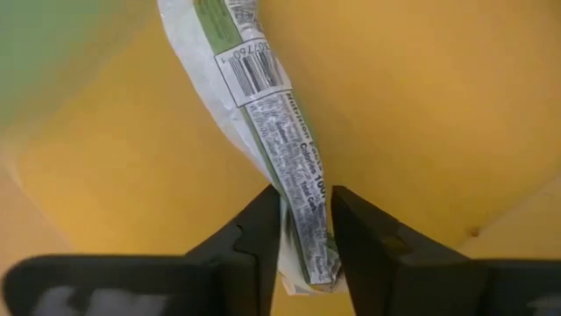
Q1. What's the lateral misalignment of the silver-and-green granola bar at (264,97) relative to the jaws? Tell me briefly.
A1. From here, 0.016 m left.

Q2. Say the depth of the silver-and-green granola bar at (264,97). Tell me briefly.
A2. Approximately 0.095 m.

Q3. Vertically, in the gripper's view, how far is the silver-and-green granola bar at (264,97) from the jaws' center line? Answer in a sentence.
A3. Moving 0.040 m up aligns it.

